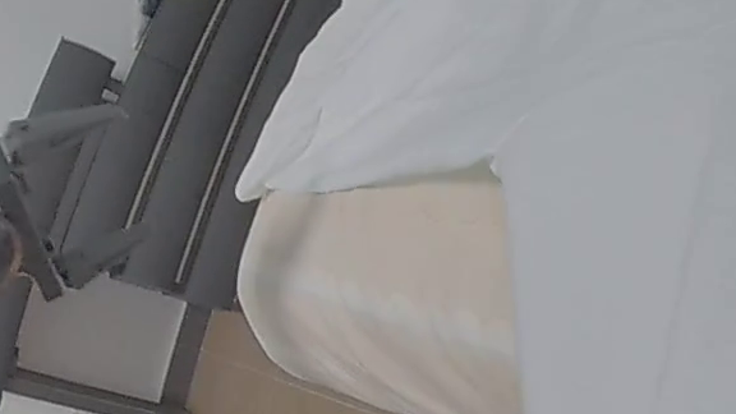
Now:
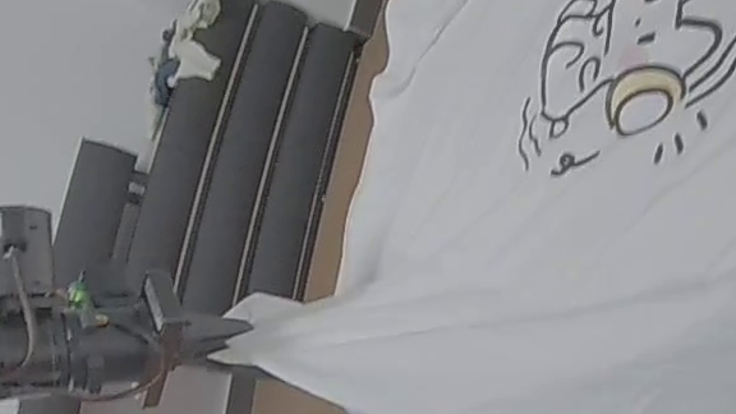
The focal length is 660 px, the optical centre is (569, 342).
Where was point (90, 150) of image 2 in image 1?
[67, 51]
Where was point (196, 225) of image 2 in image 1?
[167, 139]
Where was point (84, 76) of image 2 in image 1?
out of view
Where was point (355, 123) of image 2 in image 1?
hidden
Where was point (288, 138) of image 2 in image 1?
[273, 64]
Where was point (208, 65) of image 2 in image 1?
out of view
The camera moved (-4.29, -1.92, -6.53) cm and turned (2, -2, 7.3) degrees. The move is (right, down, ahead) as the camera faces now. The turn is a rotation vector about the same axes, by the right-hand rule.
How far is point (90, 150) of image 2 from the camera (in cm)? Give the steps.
Same point in image 1: (67, 51)
Lens distortion: too large to triangulate
Estimated depth ≈ 157.1 cm
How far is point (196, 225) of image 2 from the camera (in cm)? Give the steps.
Same point in image 1: (167, 139)
Lens distortion: too large to triangulate
Estimated depth ≈ 175.9 cm
